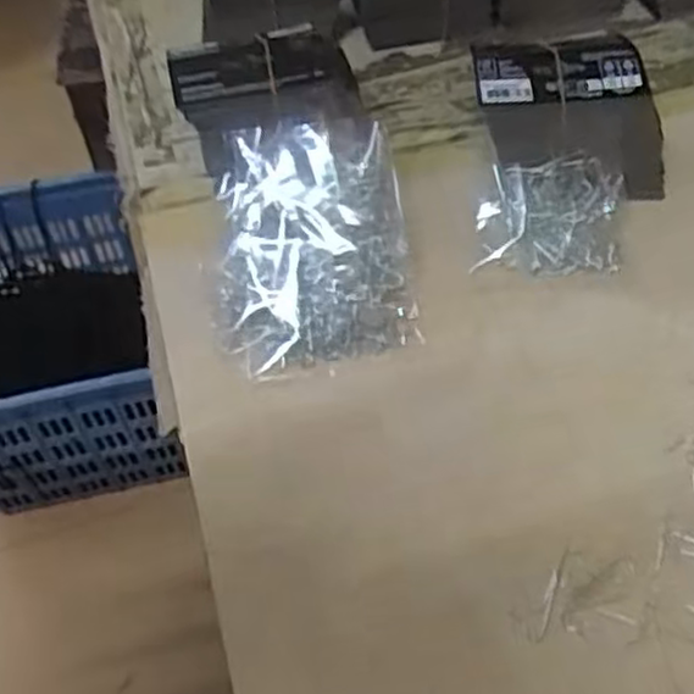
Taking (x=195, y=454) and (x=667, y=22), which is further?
(x=667, y=22)

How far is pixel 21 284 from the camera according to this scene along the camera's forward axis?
1.354 metres

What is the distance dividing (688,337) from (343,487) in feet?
0.653

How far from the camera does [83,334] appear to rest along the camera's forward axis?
147.7 cm

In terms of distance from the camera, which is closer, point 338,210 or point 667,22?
point 338,210

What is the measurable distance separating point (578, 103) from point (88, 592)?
93.6 centimetres

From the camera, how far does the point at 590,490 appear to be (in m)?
0.414

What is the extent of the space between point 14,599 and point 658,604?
1.008m

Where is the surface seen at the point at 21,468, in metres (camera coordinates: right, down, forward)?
(-0.410, 0.153, 1.137)

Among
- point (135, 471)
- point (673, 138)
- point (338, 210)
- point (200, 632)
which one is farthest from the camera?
point (135, 471)

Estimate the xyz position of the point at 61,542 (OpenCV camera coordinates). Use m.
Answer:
(-0.385, 0.263, 1.220)

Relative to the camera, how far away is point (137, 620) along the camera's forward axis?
3.681 ft

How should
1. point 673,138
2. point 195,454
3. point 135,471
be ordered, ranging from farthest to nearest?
point 135,471
point 673,138
point 195,454

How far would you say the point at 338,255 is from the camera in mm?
489

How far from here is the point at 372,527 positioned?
1.340 ft

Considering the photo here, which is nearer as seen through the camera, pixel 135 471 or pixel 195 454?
pixel 195 454

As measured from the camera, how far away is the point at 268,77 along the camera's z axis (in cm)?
52.8

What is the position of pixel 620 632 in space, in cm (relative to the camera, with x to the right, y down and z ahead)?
(11.3, 11.8, 36.7)

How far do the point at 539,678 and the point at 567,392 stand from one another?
149 millimetres

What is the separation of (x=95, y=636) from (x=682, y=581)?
2.985 ft

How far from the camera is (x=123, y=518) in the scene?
47.85 inches

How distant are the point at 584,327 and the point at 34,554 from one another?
0.966 meters

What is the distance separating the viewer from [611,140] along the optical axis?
1.652ft
